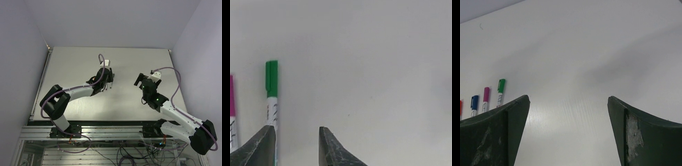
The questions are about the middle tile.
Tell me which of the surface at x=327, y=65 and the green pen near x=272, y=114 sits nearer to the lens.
The green pen near x=272, y=114
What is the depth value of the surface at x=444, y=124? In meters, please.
0.350 meters
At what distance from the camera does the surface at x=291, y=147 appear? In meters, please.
0.264 meters
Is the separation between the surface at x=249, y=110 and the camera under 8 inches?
No
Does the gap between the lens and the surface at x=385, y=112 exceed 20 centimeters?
Yes
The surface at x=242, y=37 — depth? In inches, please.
11.1 inches
